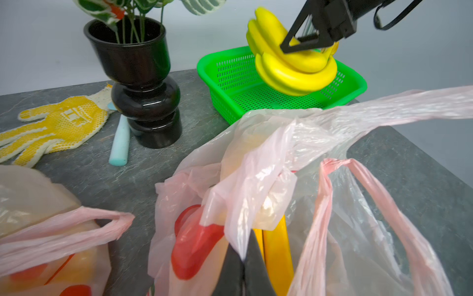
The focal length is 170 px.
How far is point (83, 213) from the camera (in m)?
0.163
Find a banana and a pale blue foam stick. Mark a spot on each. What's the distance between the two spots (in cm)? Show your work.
Banana: at (286, 77), depth ≈ 27.5 cm
Pale blue foam stick: at (119, 152), depth ≈ 28.4 cm
Gap in the image plane ≈ 30.7 cm
Depth gap = 28.4 − 27.5 = 0.9 cm
Total distance = √(gap in the image plane² + depth gap²) = √(30.7² + 0.9²) = 30.7 cm
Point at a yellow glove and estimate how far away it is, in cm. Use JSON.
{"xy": [74, 118], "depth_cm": 32.7}
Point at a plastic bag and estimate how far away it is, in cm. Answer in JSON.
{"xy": [55, 239], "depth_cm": 12.9}
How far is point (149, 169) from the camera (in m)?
0.297
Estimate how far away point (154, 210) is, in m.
0.257
